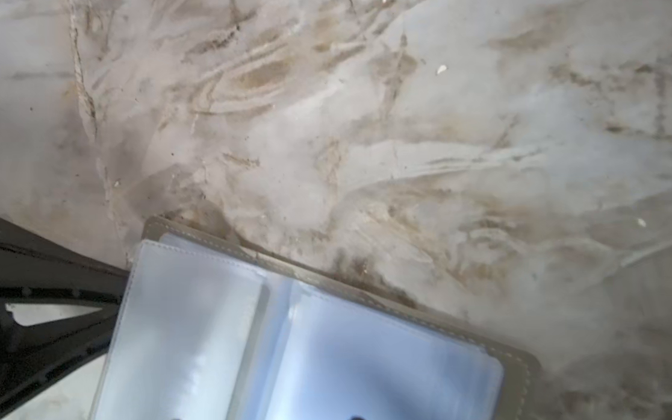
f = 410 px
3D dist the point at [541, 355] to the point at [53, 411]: 21.2 centimetres
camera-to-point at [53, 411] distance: 17.9 centimetres
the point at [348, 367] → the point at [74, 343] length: 10.0 centimetres
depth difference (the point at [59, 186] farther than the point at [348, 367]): 5.6 centimetres
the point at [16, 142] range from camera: 20.9 centimetres
